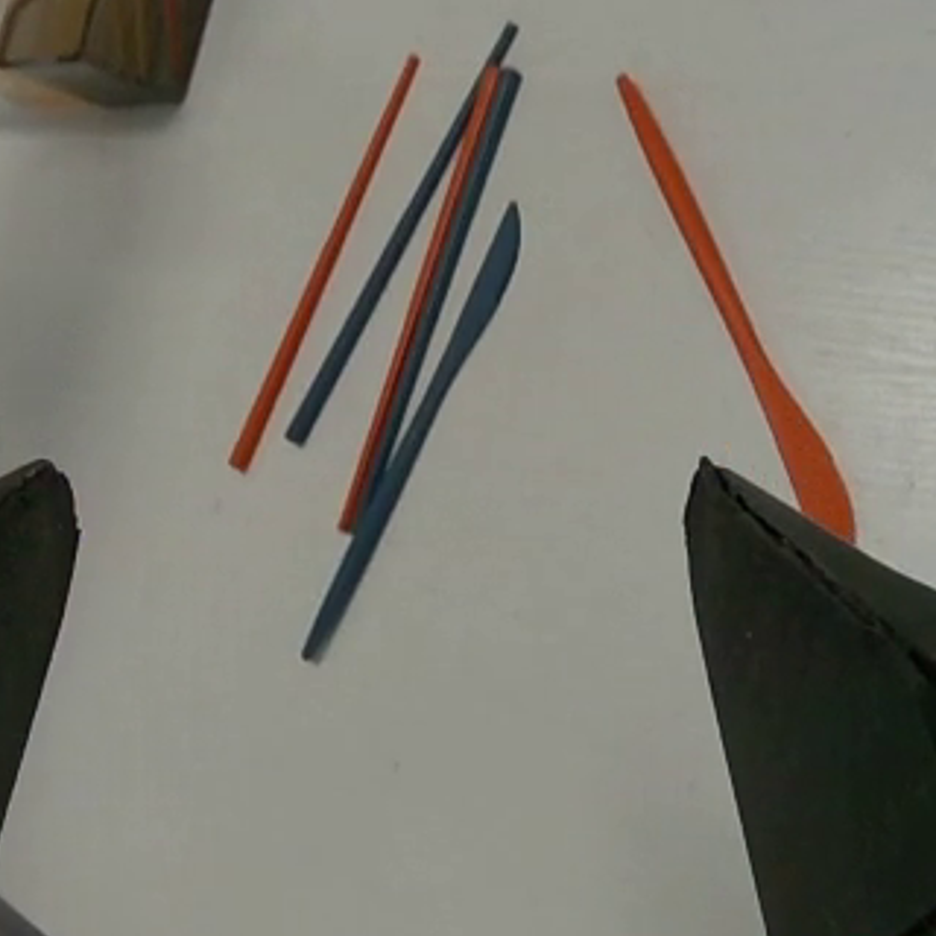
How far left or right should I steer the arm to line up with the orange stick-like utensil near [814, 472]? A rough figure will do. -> 5 inches to the right, more or less.
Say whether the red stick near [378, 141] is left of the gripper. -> yes
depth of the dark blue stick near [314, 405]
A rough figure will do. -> The camera is 18 inches from the dark blue stick near [314, 405].
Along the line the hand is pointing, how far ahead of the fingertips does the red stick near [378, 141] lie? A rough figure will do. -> About 11 inches along the axis.
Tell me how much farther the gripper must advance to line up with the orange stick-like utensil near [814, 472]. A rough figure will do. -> It's 4 inches.
